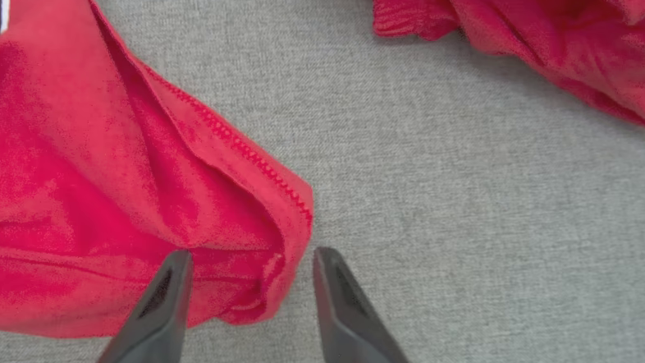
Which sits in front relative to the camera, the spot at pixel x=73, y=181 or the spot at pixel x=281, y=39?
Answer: The spot at pixel x=73, y=181.
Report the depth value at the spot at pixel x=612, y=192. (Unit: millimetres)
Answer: 163 mm.
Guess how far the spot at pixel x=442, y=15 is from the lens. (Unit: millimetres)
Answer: 155 mm.
